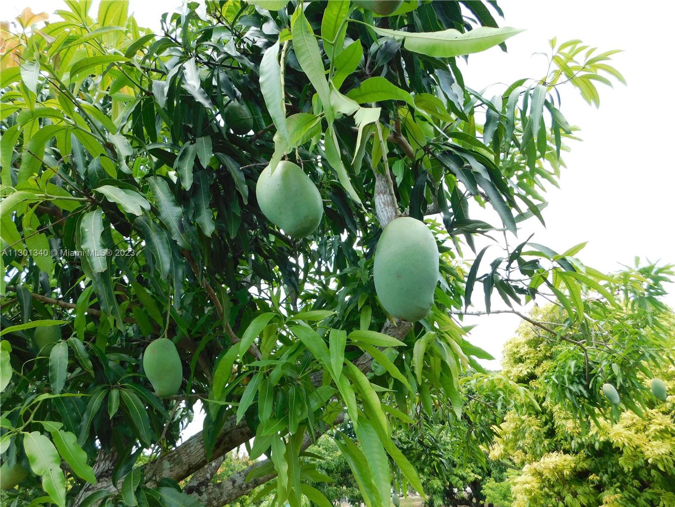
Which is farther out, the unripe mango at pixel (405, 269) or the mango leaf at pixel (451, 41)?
The unripe mango sits farther back.

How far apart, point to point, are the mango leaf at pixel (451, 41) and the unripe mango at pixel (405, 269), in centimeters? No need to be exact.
About 33 centimeters, straight-line.

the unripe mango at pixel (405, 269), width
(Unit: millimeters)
Around 95 millimeters, I'd say.

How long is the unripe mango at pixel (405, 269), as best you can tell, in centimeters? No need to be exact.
Looks like 16 centimeters.

